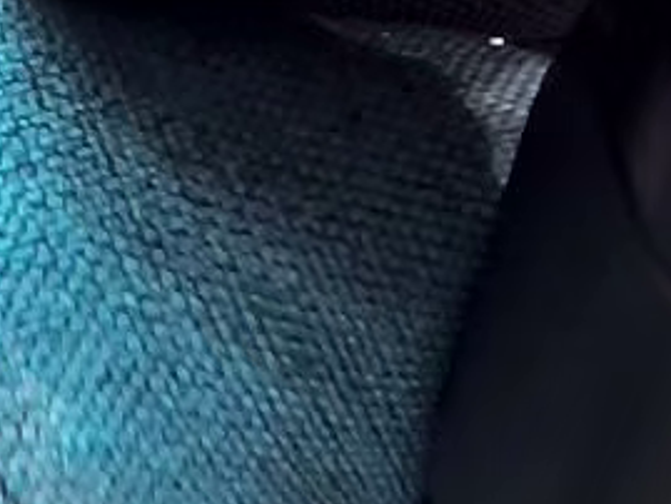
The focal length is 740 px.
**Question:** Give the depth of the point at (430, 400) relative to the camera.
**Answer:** 6.9 centimeters

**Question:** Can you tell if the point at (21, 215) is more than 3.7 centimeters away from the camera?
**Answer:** Yes

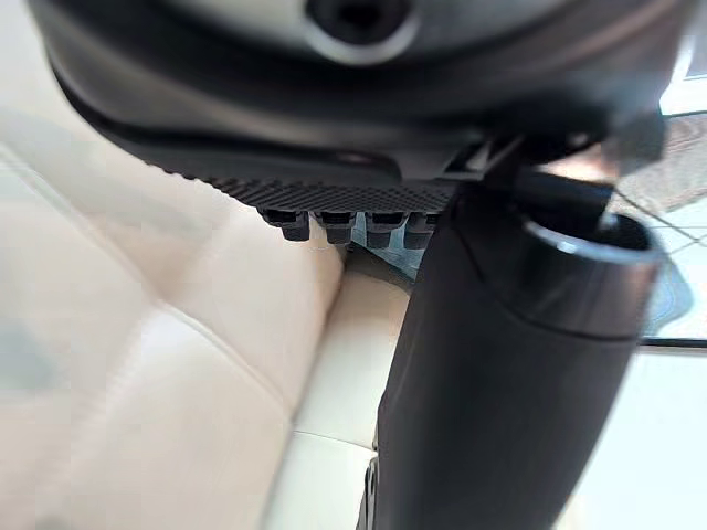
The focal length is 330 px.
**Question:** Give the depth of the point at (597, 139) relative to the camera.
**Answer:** 4.5 centimeters

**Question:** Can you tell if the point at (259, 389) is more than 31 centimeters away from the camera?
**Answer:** Yes

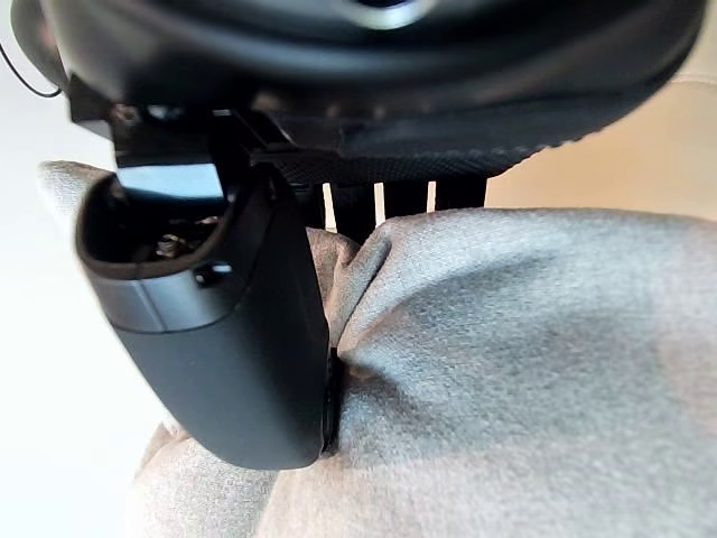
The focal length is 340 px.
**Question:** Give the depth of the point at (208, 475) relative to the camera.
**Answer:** 9.5 centimeters

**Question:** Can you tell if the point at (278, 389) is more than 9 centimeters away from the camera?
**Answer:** No

